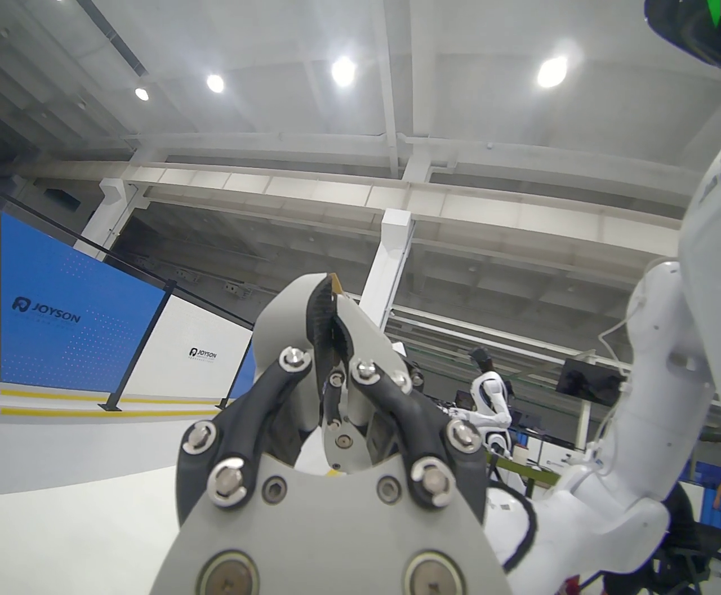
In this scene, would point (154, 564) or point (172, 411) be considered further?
point (172, 411)

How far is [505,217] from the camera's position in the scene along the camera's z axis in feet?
21.176

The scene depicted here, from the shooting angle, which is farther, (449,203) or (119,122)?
(119,122)

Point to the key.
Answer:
(336, 280)

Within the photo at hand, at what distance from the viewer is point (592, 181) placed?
6.450 m

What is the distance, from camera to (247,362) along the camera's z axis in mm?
3676

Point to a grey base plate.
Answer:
(328, 530)

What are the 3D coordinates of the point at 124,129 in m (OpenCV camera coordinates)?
(-8.368, -6.621, 9.798)

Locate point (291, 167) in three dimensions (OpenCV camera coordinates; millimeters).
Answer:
(-1711, -4639, 9267)

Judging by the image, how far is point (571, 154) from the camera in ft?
19.907

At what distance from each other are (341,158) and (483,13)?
15.977ft

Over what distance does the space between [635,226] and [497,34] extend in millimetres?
5145

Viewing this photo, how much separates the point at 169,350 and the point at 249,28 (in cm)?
743.2

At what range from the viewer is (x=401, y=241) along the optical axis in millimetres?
7230

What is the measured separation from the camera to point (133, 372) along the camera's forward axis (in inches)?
86.62

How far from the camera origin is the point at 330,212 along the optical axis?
8261 millimetres

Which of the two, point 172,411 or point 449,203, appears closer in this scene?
point 172,411

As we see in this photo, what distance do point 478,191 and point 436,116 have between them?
213.5 centimetres

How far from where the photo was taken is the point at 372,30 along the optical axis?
524.9 centimetres
